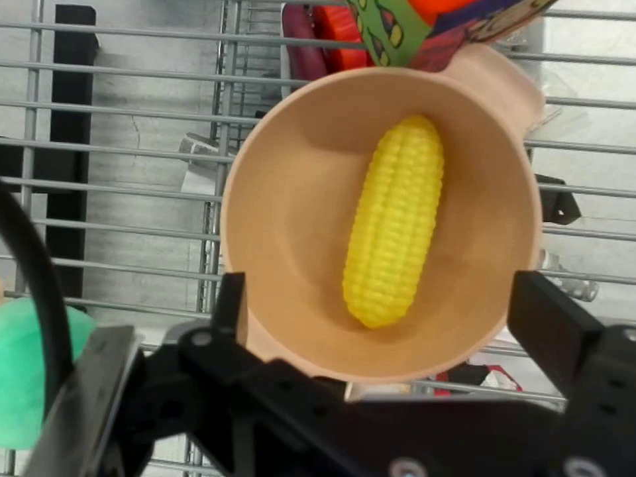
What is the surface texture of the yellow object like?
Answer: It is bumpy, with rows of small rounded kernels running along its length.
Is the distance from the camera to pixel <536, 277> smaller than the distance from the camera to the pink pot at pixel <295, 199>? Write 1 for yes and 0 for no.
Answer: 1
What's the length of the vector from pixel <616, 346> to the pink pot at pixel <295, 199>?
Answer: 13.8 cm.
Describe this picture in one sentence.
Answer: A black gripper is over a pinkish-tan pot with a yellow toy corn cob inside, set on a metal wire rack with a few colourful items around it.
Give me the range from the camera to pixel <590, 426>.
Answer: 7.9 cm.
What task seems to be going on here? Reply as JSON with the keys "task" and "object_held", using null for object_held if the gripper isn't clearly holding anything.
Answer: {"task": "picking up a toy corn cob from a pot or placing it there", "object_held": null}
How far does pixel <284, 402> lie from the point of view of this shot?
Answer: 8.4 cm.
